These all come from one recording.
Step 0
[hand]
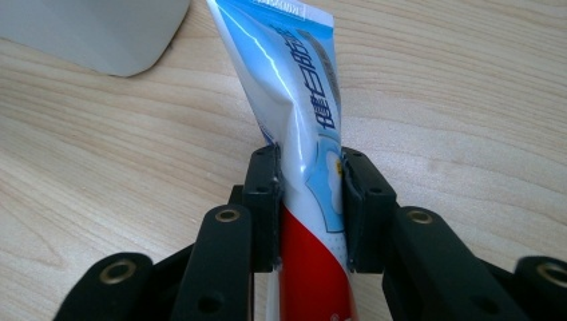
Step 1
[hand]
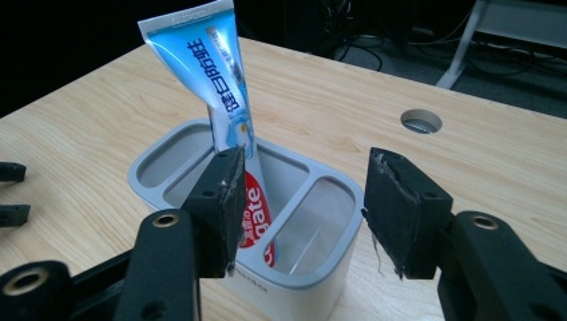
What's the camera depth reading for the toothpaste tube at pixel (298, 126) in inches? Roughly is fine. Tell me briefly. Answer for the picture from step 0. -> Close to 3 inches.
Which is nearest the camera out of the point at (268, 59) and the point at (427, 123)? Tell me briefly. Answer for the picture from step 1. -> The nearer one is the point at (427, 123).
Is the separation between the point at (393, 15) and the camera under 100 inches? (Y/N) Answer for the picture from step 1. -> Y.
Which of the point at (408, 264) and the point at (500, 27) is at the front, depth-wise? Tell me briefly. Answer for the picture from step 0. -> The point at (408, 264) is nearer the lens.
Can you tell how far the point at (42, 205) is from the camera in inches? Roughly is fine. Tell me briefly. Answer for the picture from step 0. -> 5 inches, roughly.
